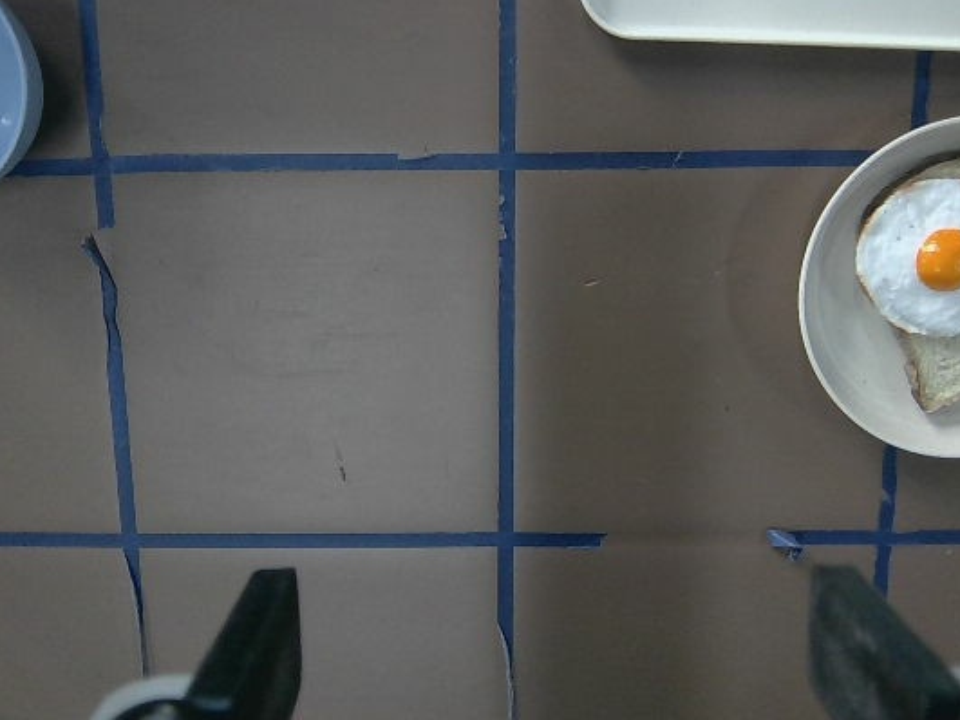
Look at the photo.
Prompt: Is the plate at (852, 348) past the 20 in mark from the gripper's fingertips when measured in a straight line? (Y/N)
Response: N

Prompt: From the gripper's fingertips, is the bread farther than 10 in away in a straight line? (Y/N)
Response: Y

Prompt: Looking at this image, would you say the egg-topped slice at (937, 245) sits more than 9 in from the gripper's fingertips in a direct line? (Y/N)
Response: Y

